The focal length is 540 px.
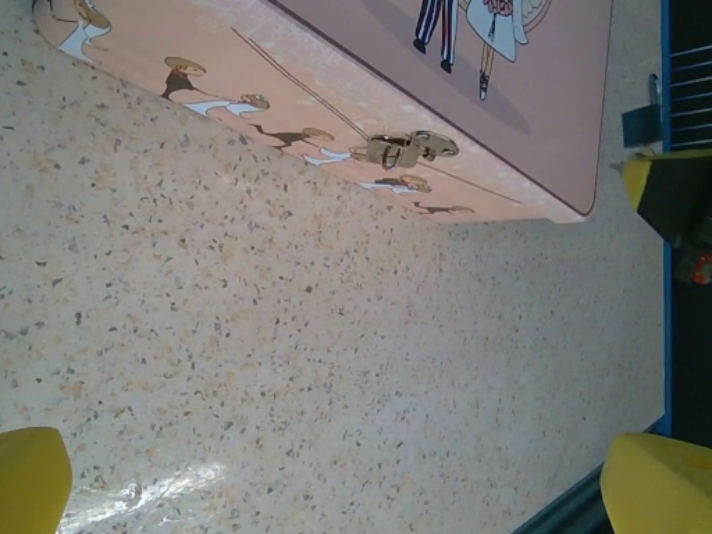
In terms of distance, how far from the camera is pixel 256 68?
0.163 m

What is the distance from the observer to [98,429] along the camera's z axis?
0.184 meters

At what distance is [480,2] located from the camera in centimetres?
19.8

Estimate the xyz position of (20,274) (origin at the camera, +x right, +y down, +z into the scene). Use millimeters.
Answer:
(-107, 2, 166)

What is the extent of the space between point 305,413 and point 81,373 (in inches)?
4.17

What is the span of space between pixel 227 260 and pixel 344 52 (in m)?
0.105

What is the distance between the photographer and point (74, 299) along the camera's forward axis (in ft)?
0.585

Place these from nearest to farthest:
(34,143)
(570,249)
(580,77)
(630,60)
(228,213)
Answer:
(34,143)
(228,213)
(580,77)
(570,249)
(630,60)

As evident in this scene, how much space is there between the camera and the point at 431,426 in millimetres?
324

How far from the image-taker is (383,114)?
0.179 meters

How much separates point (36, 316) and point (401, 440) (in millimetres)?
202

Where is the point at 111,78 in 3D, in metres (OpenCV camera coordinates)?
(-0.087, -0.067, 0.186)

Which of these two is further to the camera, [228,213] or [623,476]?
[228,213]

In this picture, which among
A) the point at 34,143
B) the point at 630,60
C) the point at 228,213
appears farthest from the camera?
the point at 630,60

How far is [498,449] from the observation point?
14.92 inches

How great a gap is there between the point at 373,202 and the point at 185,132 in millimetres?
110

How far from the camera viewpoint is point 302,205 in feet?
0.819

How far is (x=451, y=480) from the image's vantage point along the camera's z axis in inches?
13.31

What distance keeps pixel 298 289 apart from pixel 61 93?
0.408ft

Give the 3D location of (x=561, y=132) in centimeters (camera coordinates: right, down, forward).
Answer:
(9.2, -6.0, 24.6)

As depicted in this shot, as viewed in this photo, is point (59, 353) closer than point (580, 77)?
Yes

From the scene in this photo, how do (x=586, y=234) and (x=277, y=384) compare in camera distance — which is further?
(x=586, y=234)

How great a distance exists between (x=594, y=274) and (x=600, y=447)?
16.0 centimetres
